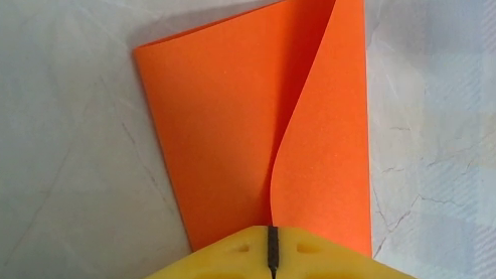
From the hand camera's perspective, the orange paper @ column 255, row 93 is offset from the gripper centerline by 3 centimeters up.
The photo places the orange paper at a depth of 9 centimeters.
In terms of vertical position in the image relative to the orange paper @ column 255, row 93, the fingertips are further down.
